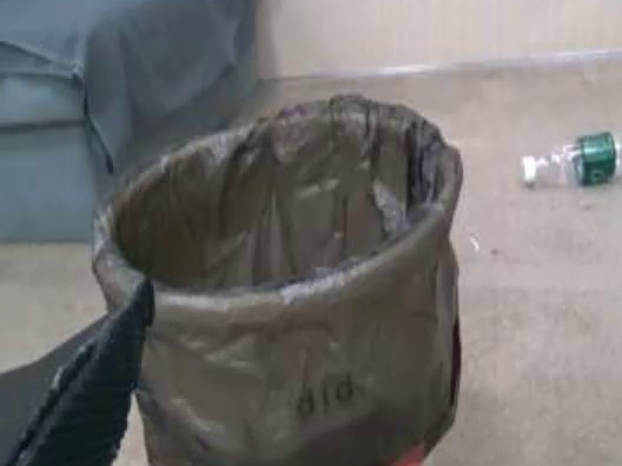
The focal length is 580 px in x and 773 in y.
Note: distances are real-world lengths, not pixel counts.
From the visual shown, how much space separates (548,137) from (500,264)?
427mm

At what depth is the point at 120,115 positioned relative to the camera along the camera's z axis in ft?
3.425

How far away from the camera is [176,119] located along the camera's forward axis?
126.2 cm

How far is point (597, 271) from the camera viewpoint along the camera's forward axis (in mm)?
745

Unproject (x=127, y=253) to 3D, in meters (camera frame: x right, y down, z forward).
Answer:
(-0.132, 0.012, 0.428)

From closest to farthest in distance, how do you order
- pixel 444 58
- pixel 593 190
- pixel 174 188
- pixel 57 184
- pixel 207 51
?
pixel 174 188 < pixel 593 190 < pixel 57 184 < pixel 207 51 < pixel 444 58

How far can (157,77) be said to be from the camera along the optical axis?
1.163 metres

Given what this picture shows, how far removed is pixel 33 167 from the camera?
42.57 inches

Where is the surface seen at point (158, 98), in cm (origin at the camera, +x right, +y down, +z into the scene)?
(-29.6, -19.5, 116.4)

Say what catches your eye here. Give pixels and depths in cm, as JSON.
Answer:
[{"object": "crinkled brown-black bag", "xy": [292, 252], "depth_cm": 53.4}]

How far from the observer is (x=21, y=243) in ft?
3.784

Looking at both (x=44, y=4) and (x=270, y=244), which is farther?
(x=44, y=4)

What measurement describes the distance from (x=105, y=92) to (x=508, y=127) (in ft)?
2.555

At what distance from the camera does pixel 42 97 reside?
99.1 cm

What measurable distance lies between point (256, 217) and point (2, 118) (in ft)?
2.341

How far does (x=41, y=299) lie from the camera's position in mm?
937

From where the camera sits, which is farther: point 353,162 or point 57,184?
point 57,184

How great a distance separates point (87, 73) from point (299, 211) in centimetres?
60.7
